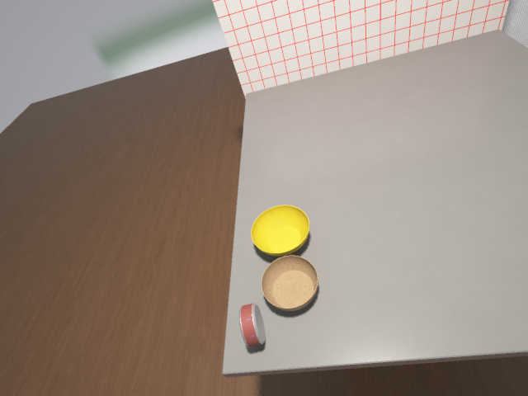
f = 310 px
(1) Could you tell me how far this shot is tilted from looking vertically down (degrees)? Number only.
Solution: 46
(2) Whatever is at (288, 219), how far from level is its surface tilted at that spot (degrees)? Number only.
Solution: 47
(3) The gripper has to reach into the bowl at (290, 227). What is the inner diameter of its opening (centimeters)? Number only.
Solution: 15.4
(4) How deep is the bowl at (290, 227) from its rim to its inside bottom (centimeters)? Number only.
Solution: 5.1
